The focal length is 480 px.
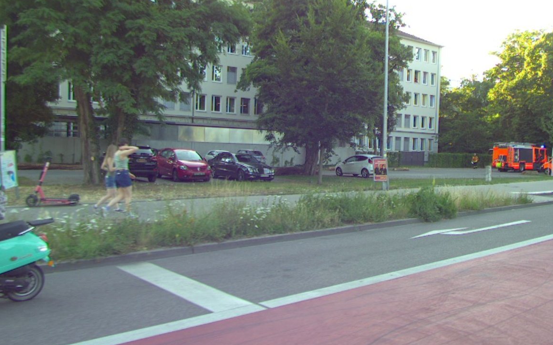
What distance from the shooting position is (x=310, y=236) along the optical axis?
9499 millimetres

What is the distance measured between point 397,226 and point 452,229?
4.00 ft

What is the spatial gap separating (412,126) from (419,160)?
13.5 meters

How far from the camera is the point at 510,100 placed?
239 ft

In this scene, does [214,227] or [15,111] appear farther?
[15,111]

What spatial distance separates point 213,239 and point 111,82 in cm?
879

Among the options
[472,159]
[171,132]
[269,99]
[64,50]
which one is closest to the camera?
[64,50]

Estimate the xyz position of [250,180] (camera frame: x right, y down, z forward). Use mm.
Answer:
(-1160, 363, 21783)

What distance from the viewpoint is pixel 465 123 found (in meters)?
65.3

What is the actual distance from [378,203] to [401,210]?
620 millimetres

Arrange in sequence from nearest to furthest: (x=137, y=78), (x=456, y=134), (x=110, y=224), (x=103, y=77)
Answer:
(x=110, y=224), (x=103, y=77), (x=137, y=78), (x=456, y=134)

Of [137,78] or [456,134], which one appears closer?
[137,78]

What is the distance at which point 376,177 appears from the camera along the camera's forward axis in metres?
19.1

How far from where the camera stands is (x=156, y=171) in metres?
21.1

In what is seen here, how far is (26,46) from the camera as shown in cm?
1496

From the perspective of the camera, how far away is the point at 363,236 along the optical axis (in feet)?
31.1

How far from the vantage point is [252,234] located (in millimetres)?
9022

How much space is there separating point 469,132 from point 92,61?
61.1 metres

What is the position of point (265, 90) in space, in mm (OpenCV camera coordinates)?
(-614, -4486, 26815)

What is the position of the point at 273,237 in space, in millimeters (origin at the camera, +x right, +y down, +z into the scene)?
(-48, 1202, 9157)

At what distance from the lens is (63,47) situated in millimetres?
14833

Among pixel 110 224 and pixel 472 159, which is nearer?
pixel 110 224

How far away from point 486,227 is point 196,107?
140 ft
